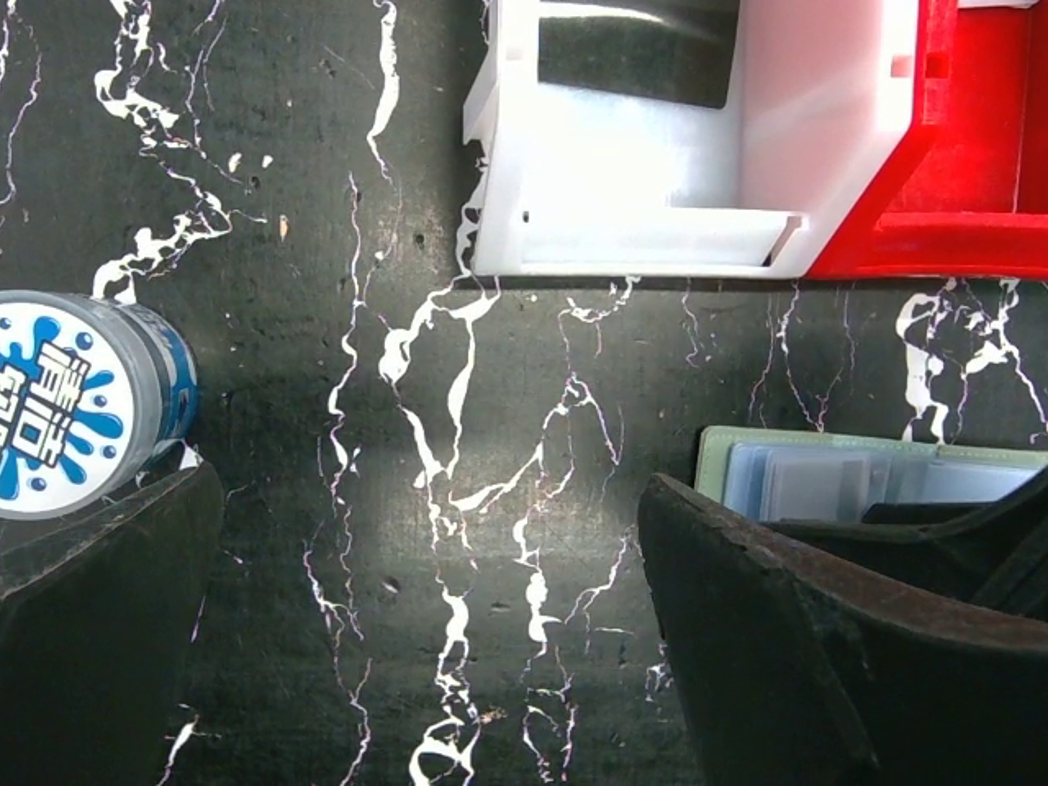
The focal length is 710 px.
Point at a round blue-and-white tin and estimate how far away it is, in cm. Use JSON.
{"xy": [51, 383], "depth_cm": 19.3}
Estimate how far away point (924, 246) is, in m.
0.244
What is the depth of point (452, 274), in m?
0.271
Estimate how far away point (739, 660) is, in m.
0.100
